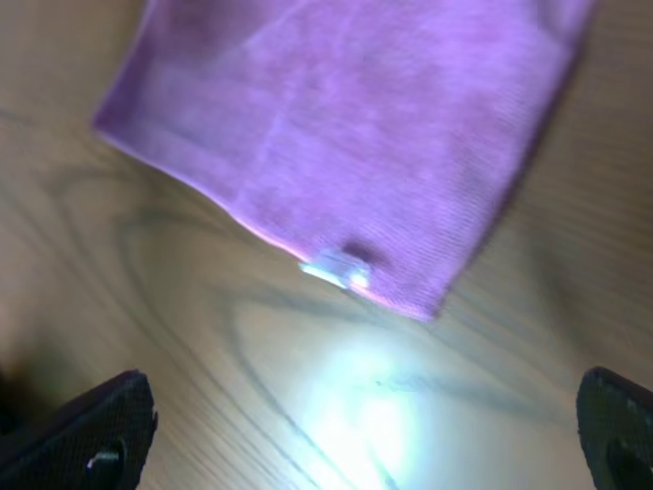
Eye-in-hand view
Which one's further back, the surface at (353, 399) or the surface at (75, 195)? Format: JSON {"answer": "surface at (75, 195)"}
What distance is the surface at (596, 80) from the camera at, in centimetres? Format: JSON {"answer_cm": 17.3}
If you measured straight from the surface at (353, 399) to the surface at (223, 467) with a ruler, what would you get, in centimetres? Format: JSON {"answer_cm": 9.2}
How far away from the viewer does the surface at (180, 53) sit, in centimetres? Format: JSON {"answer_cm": 30.8}
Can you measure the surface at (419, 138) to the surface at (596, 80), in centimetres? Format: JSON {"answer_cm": 7.7}
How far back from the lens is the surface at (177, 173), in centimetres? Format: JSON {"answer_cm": 29.0}
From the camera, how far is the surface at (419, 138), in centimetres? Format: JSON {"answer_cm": 20.8}
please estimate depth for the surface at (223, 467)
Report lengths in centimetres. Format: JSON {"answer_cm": 24.8}
